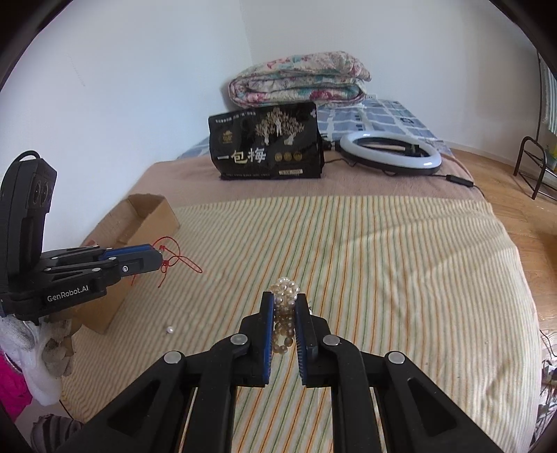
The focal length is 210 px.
Input: Depth to pixel (263,221), please. Roughly is fine. Don't use digits.
Output: three hundred thirty-one millimetres
Input: Check which of pixel (446,231) and pixel (343,178) is farther from the camera.
Output: pixel (343,178)
Input: Judge whether pixel (398,187) lies more than 270 millimetres away from the camera.
Output: yes
Input: From the viewpoint of this shot, is pixel (444,206) under 500 millimetres away?
Output: yes
Input: Work out how far pixel (248,355) is from the camera's viewpoint. Roughly is fine. Don't use digits.
Output: seventy-three millimetres
Input: Give me the depth of pixel (205,195). Roughly is fine. Don't use digits.
Output: four hundred thirty-five millimetres
Input: Give an estimate of the distance between pixel (444,206) and pixel (398,187). Roughly is fine. Don't use digits.
Output: ninety-three millimetres
